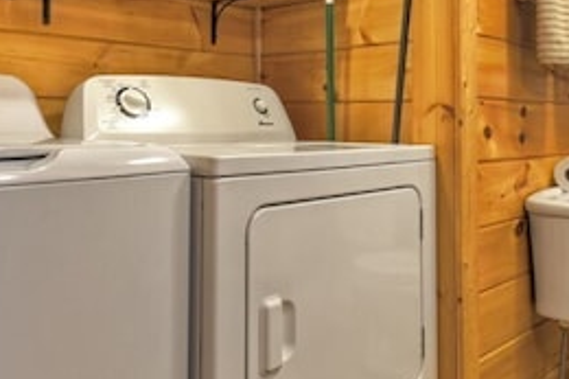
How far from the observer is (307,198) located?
4.20 ft

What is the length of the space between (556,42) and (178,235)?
48.5 inches

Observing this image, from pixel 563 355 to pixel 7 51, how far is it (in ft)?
5.85

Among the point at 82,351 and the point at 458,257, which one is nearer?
the point at 82,351

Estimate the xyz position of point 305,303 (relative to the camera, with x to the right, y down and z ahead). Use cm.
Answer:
(4, 21, 130)

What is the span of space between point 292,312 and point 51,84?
84 centimetres

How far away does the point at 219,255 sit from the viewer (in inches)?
45.1

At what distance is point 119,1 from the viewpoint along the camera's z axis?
1.68m

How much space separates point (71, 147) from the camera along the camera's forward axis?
3.37ft

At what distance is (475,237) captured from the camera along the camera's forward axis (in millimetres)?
1663

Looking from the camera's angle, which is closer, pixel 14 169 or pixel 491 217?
pixel 14 169

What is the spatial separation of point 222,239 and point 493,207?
0.94m

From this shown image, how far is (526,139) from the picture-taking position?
189cm

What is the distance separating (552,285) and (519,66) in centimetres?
65

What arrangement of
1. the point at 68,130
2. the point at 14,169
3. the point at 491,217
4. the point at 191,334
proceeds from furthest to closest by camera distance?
the point at 491,217, the point at 68,130, the point at 191,334, the point at 14,169

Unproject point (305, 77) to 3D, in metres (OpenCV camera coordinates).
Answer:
(0.07, -0.35, 1.91)

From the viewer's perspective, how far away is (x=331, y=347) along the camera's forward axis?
4.48 feet

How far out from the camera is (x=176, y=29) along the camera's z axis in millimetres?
1817

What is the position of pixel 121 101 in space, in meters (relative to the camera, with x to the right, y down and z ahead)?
(-0.40, -0.22, 1.53)

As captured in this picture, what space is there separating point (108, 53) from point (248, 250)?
2.64 feet

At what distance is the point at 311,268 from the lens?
1.31 m

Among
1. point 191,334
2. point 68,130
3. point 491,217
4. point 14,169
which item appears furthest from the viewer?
point 491,217

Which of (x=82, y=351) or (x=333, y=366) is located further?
(x=333, y=366)
